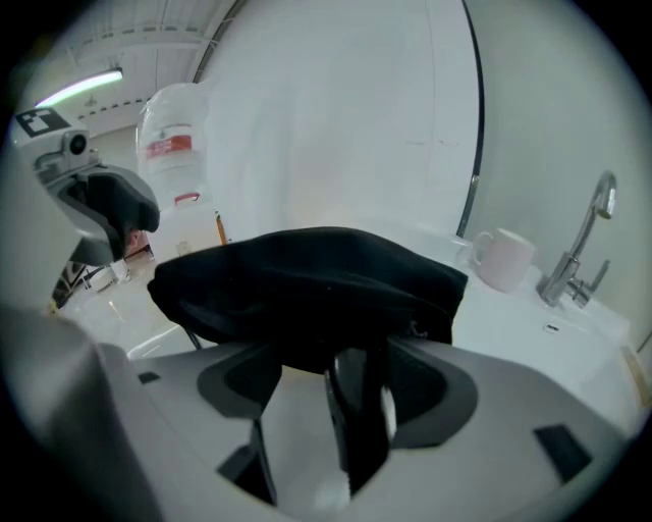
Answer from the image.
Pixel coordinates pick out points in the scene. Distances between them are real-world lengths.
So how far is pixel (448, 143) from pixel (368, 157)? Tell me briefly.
I get 19 cm.
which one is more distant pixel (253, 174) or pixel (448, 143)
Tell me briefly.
Pixel (253, 174) lies farther out.
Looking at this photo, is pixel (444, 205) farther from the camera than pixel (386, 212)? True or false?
false
